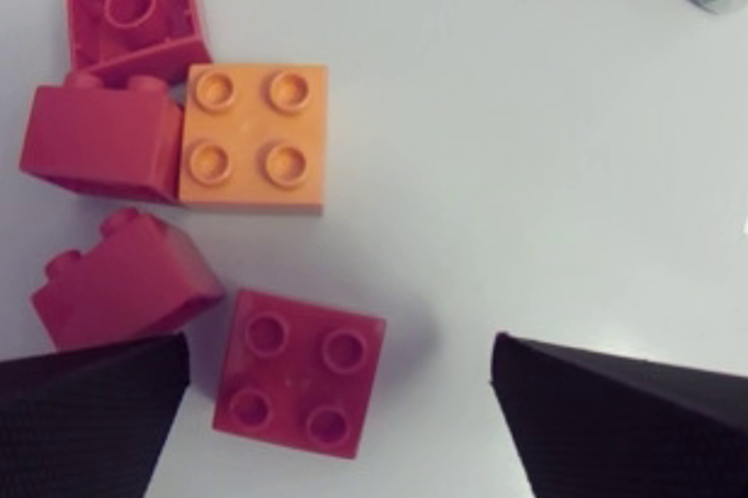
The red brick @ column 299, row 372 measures 32 mm across.
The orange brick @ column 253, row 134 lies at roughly 116 mm from the camera.
